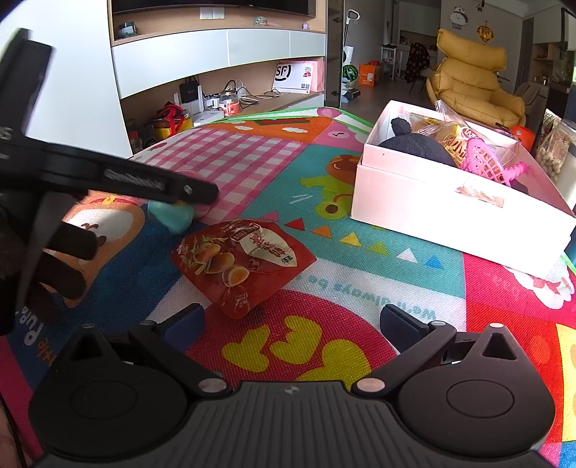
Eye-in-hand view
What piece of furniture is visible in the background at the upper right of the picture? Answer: A yellow armchair
Camera-to-white open box at (442, 201) range? (in mm) Answer: 176 millimetres
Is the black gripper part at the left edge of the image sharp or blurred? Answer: Blurred
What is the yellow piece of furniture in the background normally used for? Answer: Sitting on
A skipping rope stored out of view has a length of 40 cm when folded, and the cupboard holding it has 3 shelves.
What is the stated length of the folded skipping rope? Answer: The stated length of the folded skipping rope is 40 cm.
